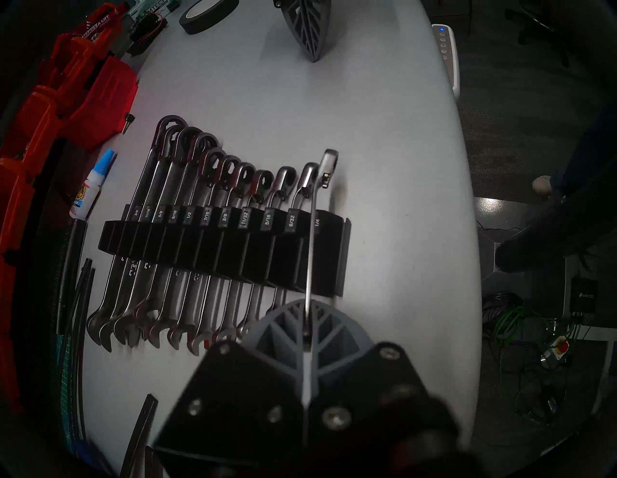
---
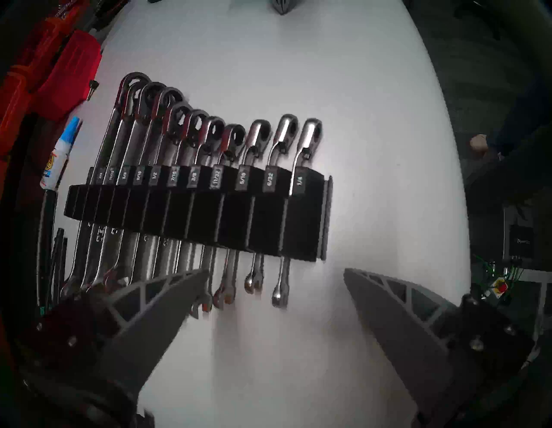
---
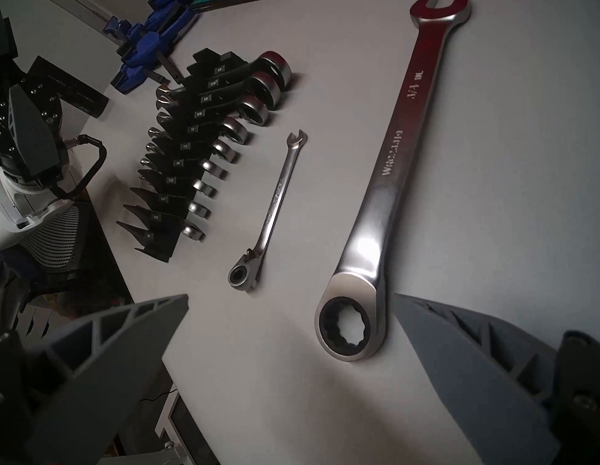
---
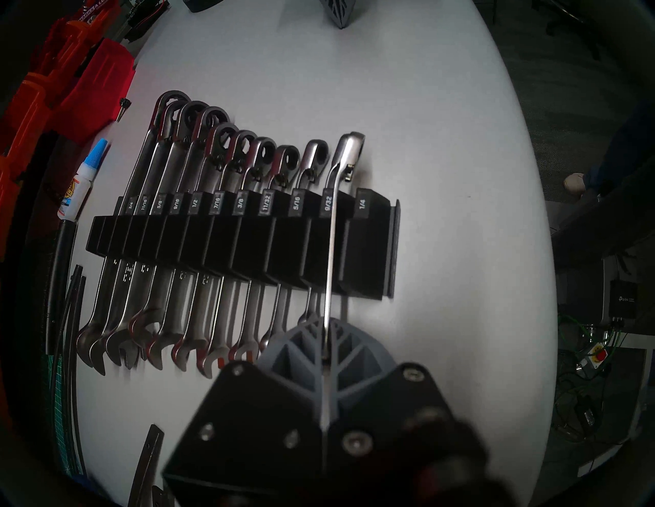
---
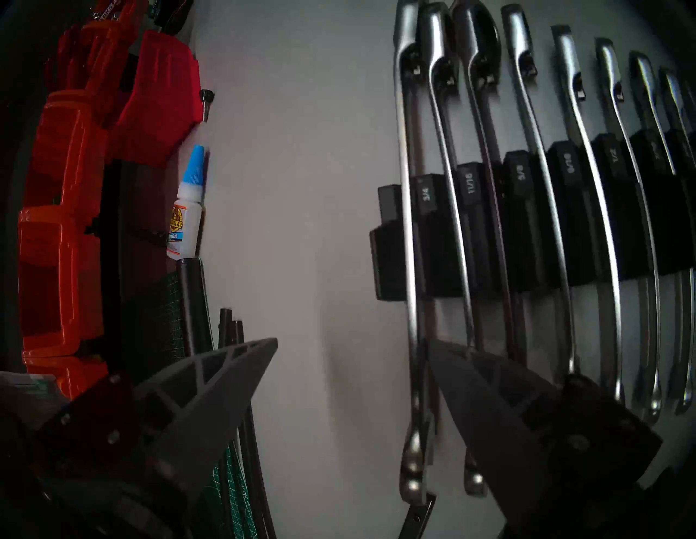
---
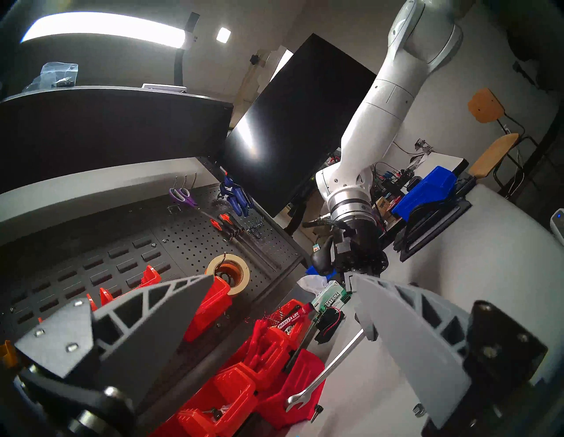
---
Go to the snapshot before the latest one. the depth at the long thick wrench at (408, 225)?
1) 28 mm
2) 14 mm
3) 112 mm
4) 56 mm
3

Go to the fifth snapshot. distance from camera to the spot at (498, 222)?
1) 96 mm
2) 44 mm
1

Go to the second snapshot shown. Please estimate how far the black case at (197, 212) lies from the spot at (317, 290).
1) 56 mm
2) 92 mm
2

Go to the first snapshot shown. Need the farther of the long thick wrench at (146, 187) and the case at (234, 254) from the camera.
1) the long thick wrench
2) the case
1

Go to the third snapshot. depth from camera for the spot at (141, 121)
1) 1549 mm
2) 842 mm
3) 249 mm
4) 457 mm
4

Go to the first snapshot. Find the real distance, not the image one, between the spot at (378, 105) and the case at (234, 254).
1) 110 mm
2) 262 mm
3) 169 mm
3

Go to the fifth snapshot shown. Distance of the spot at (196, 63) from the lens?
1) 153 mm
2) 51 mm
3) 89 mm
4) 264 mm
4

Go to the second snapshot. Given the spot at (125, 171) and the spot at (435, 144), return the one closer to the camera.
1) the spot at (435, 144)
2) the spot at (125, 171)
1

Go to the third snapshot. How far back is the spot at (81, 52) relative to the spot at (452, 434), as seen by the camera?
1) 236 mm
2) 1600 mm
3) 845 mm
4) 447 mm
2

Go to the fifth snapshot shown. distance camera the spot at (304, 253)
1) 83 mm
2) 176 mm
2

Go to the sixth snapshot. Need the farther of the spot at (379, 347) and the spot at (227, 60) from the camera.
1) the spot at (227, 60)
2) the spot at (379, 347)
1

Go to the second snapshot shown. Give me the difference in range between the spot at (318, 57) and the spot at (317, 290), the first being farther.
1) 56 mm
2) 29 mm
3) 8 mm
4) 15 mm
2

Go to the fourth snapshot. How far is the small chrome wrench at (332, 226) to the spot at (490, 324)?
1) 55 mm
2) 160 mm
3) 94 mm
3

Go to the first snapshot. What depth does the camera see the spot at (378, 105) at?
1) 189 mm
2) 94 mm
1

